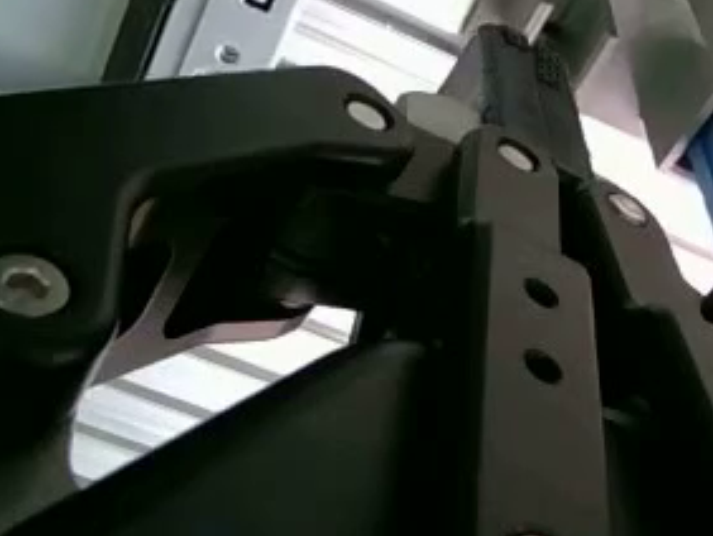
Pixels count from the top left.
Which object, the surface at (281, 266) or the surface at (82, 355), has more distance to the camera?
the surface at (281, 266)
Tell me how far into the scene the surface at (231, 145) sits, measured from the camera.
4.0 inches
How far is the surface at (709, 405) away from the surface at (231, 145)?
2.0 inches
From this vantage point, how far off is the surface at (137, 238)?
3.8 inches
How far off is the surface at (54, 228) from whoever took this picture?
3.2 inches
